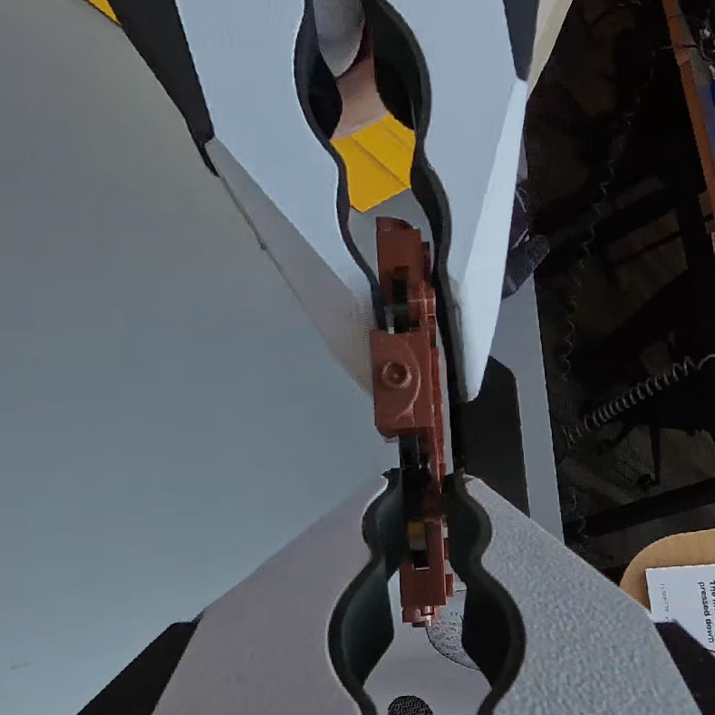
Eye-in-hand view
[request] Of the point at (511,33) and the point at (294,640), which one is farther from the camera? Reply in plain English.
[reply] The point at (511,33) is the more distant one.
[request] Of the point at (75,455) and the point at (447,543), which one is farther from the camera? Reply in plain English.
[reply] The point at (75,455) is the more distant one.
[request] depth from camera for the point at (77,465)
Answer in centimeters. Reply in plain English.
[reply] 36.9 centimeters, roughly.
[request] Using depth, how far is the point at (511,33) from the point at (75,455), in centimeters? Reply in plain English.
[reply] ~28.8 centimeters
